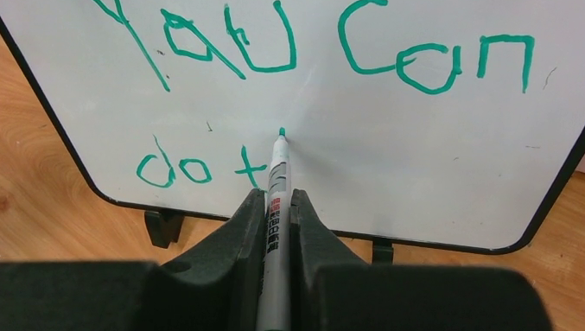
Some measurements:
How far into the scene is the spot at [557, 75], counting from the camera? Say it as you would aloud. Sixteen centimetres.
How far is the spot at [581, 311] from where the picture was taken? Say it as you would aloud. Twenty-four centimetres.
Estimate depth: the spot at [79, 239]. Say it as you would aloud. Thirty centimetres.
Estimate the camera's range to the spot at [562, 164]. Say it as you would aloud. Nineteen centimetres.
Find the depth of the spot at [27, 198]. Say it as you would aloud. Thirty-two centimetres.
